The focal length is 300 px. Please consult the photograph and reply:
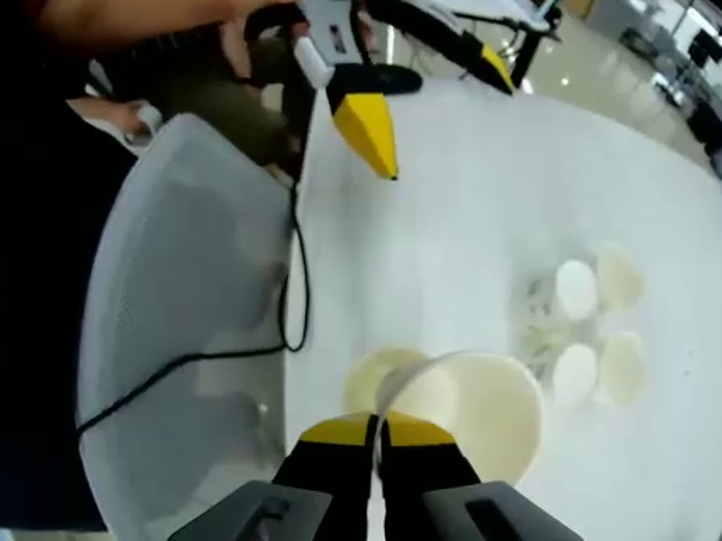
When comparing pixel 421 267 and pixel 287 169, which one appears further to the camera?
pixel 287 169

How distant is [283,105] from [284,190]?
72.0cm

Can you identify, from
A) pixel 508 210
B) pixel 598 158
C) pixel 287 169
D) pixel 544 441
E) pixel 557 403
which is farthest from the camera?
pixel 287 169

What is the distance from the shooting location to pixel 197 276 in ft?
0.743

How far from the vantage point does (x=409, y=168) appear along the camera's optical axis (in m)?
0.339

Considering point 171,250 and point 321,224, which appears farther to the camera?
point 321,224

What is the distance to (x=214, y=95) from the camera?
674mm

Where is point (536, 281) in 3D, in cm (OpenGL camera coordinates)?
(16.6, -0.9, -24.7)

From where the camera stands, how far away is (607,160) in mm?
351

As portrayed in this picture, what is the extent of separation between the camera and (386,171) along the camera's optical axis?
145 mm

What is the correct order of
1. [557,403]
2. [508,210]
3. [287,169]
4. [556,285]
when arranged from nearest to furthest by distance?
[557,403], [556,285], [508,210], [287,169]

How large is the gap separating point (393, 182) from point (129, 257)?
0.279m

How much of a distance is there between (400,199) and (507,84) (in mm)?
173

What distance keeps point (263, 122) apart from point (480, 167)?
2.377ft

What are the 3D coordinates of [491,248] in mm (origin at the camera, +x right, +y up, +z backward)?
(142, 25, -302)

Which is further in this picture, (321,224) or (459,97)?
(459,97)

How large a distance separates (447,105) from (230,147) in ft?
1.015

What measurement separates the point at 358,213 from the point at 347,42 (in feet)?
0.661

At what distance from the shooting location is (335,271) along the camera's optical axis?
299 mm

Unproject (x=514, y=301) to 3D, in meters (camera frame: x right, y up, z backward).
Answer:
(0.161, -0.031, -0.282)

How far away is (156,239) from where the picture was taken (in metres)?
0.189

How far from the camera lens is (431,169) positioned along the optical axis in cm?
33.8

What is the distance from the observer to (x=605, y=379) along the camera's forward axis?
17.6cm
